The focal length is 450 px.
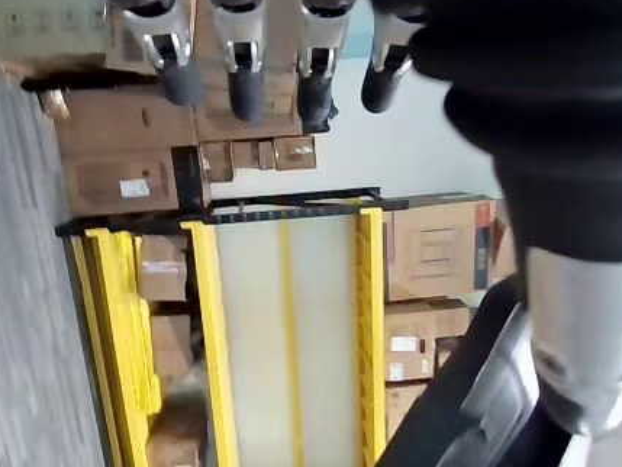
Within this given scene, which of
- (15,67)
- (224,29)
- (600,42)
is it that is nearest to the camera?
(600,42)

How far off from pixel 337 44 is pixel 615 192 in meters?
0.14

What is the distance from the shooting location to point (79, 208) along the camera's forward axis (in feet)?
5.09

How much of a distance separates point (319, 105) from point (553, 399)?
0.16 meters

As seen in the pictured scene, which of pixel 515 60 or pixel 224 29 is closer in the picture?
pixel 515 60

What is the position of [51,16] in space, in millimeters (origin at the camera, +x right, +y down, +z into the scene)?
(-641, -537, 1082)

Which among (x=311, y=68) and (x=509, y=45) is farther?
(x=311, y=68)

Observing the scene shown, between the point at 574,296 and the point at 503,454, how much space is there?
0.10m

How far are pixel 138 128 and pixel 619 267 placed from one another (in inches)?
63.33

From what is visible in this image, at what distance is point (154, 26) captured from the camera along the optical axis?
13.2 centimetres

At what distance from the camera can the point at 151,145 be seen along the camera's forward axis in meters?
1.52

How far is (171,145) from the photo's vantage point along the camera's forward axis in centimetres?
153.6

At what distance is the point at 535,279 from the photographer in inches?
3.07

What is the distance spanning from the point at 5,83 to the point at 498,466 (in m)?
1.49

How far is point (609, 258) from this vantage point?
67mm

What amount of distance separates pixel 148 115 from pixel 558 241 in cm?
159.5

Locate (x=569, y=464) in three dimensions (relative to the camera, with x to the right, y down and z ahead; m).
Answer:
(0.084, 0.076, 0.151)

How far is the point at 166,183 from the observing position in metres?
1.57

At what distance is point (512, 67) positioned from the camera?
0.180 feet

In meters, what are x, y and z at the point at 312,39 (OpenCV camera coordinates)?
(0.001, -0.075, 0.176)

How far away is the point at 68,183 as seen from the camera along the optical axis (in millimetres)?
1526

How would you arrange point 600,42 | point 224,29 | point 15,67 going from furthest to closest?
point 15,67 → point 224,29 → point 600,42

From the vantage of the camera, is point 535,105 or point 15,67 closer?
point 535,105
